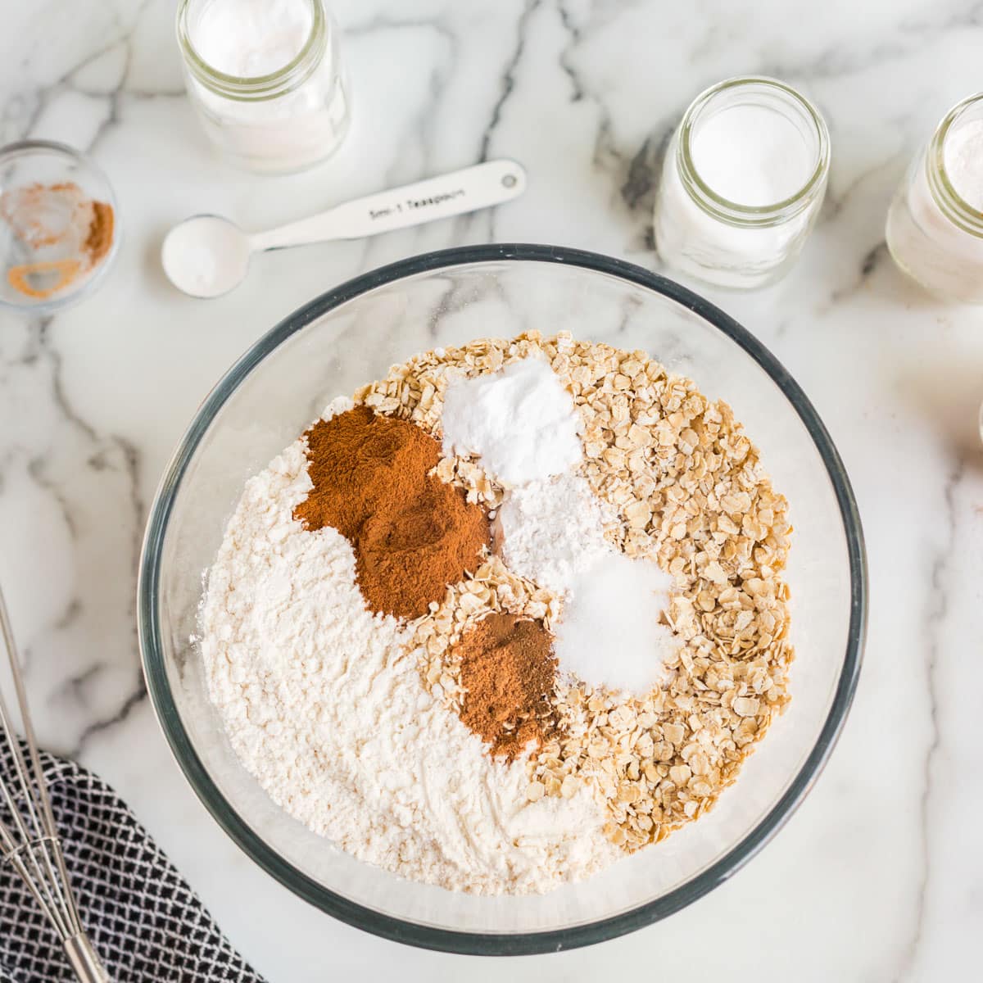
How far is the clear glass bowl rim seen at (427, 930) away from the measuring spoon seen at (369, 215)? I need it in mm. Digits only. 245
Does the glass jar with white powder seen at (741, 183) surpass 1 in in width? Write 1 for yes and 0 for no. 1
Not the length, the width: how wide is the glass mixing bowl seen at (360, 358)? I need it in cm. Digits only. 23.7
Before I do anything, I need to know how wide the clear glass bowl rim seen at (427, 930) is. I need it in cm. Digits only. 23.3
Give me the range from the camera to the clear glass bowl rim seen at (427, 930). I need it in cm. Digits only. 48.0
